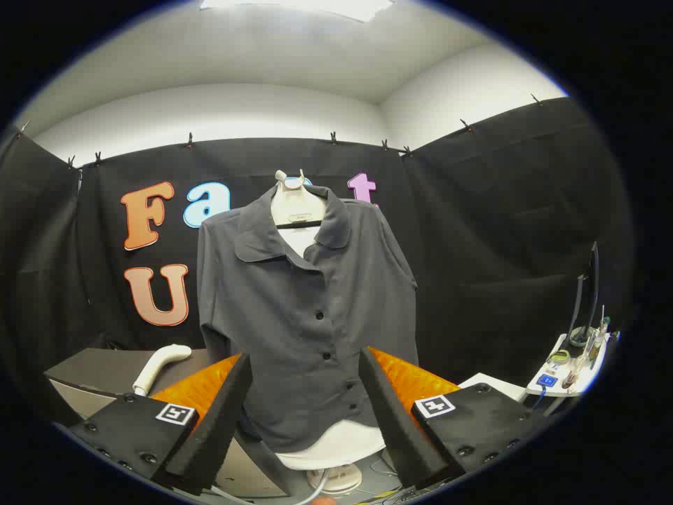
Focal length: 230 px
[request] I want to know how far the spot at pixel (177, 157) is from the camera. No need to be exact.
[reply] Approximately 98 centimeters.
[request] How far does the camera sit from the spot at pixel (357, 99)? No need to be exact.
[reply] Roughly 191 centimeters from the viewpoint.
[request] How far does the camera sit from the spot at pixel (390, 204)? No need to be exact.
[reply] Roughly 142 centimeters from the viewpoint.
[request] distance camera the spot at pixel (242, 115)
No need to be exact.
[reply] I'd estimate 134 centimeters.
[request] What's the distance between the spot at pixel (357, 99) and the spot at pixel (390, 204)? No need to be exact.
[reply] My estimate is 158 centimeters.
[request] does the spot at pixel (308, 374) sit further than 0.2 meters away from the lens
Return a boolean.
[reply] true
